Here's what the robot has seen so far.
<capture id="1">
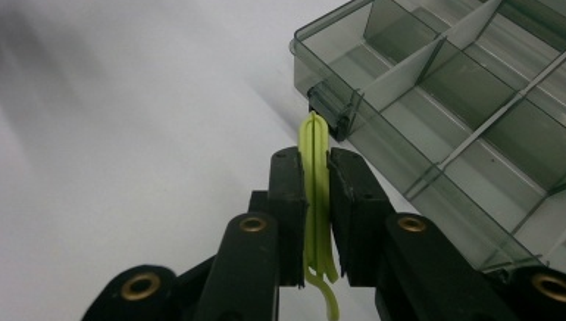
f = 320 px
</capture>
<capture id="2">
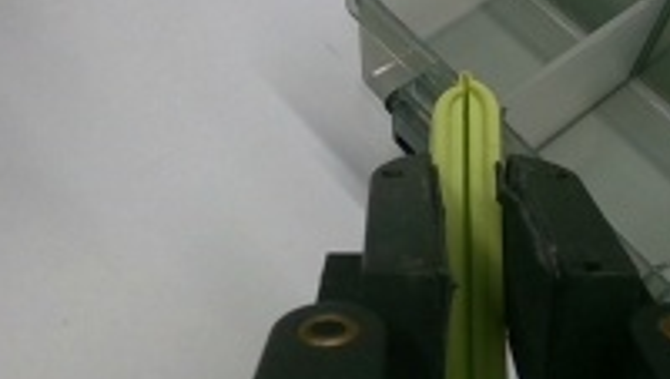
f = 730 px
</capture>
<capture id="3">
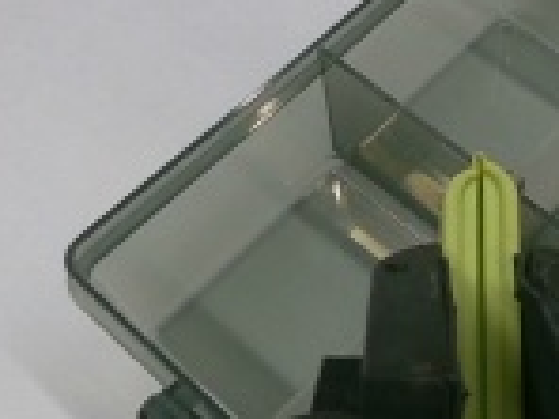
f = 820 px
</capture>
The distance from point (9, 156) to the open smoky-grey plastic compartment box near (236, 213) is 6.7 centimeters.
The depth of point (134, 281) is 16.9 centimeters.
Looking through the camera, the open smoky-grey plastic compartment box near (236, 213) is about 18.2 centimeters away.
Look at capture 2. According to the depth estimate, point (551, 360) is 7.4 centimeters from the camera.
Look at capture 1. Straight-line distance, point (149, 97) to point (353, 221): 16.8 centimeters.
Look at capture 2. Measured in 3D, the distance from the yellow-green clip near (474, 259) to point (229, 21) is 15.0 centimeters.
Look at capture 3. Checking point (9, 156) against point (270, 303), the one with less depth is point (270, 303).
